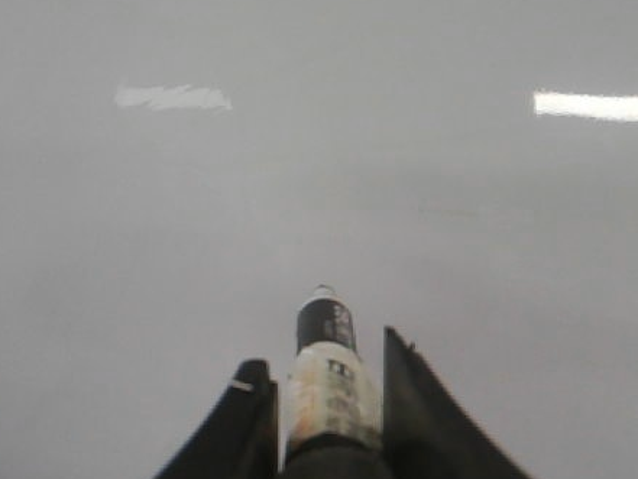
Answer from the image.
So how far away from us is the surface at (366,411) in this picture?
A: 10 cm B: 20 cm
A

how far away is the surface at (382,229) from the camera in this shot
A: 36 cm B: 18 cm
A

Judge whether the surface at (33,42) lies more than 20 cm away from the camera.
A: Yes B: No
A

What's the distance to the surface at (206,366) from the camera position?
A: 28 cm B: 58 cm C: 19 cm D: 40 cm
D

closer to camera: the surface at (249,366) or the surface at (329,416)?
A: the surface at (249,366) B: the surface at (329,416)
B

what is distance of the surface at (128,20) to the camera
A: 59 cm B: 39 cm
B

